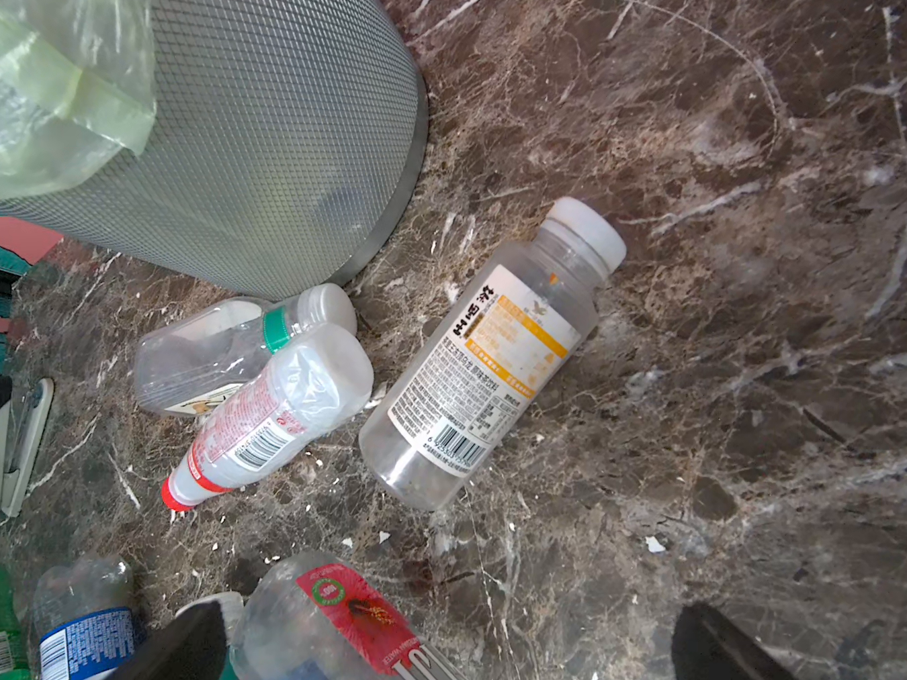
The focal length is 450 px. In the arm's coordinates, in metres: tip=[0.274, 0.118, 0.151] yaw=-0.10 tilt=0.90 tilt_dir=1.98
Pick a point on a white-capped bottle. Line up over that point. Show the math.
White-capped bottle: at (520, 318)
Where the gripper would land: (599, 563)
Error right in the image ≈ -0.011 m
Error up in the image ≈ 0.095 m
Image right, in the arm's axes = (cos(yaw), sin(yaw)) = (cos(-0.10), sin(-0.10)) = (0.995, -0.100)
Image up, in the arm's axes = (-sin(yaw), cos(yaw)) = (0.100, 0.995)
Move = error right · image right + error up · image up = -0.011 · (0.995, -0.100) + 0.095 · (0.100, 0.995) = (-0.001, 0.096) m
Target = tip + move = (0.274, 0.118) + (-0.001, 0.096) = (0.273, 0.214) m
Length of the move = √((-0.001)² + 0.096²) = 0.096 m
Lined up before moving (within 0.02 m)? 0.096 ≥ 0.02, so no
